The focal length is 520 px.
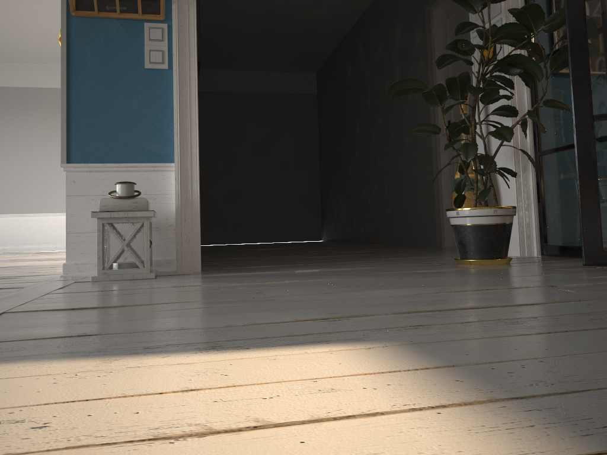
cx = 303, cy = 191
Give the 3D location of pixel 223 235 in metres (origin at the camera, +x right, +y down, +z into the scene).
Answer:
(-1.34, 0.74, 8.84)

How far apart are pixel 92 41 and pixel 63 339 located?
7.18 feet

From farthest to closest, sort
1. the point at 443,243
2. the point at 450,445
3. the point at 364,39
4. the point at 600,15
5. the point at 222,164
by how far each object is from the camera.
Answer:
the point at 222,164
the point at 364,39
the point at 443,243
the point at 600,15
the point at 450,445

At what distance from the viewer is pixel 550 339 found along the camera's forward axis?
37.0 inches

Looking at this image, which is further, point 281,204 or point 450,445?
point 281,204

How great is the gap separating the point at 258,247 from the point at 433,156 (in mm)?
2578

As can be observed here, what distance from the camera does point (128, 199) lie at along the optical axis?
253cm

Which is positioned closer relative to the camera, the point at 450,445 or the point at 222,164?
the point at 450,445

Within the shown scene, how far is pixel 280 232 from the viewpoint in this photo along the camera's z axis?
905 centimetres

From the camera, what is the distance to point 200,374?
78cm

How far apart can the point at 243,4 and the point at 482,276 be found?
209 inches

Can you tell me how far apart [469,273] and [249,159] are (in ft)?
23.1

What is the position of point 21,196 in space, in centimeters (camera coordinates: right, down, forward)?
(-443, 8, 824)

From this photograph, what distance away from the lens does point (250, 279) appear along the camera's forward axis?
231cm

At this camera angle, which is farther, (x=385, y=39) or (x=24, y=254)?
(x=24, y=254)

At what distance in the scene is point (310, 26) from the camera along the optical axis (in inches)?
285

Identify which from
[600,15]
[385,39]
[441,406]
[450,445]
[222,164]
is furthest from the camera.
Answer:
[222,164]

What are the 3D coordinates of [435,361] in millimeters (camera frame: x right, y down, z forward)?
(204, 262, 808)

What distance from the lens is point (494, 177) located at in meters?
3.51

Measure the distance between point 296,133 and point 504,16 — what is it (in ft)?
19.8

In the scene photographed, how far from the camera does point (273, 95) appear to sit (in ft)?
30.2

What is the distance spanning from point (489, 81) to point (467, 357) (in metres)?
2.40

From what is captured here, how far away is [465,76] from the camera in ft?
9.14
